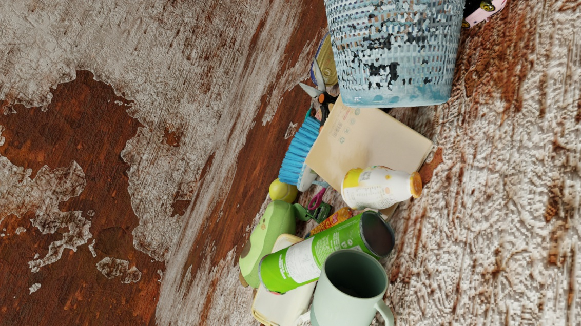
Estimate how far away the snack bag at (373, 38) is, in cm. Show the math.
Opposite edges: (373, 0), (373, 76)
Physical size ≈ 15.8 cm
Size in the image = 76 − 0 = 76 px
Focal length ≈ 470 px
Distance from the camera = focal length × physical size ÷ size in the image = 470 × 15.8 ÷ 76 = 97.7 cm
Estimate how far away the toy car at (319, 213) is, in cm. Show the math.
Opposite edges: (306, 206), (326, 218)
Physical size ≈ 4.5 cm
Size in the image = √((326 − 306)² + (218 − 206)²) = 23 px
Distance from the camera = focal length × physical size ÷ size in the image = 470 × 4.5 ÷ 23 = 92.0 cm
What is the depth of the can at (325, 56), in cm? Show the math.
Opposite edges: (326, 32), (335, 84)
Physical size ≈ 12.4 cm
Size in the image = √((335 − 326)² + (84 − 32)²) = 53 px
Distance from the camera = focal length × physical size ÷ size in the image = 470 × 12.4 ÷ 53 = 110.0 cm
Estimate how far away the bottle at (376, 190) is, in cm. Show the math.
Opposite edges: (340, 188), (422, 188)
Physical size ≈ 11.3 cm
Size in the image = 422 − 340 = 82 px
Distance from the camera = focal length × physical size ÷ size in the image = 470 × 11.3 ÷ 82 = 64.8 cm
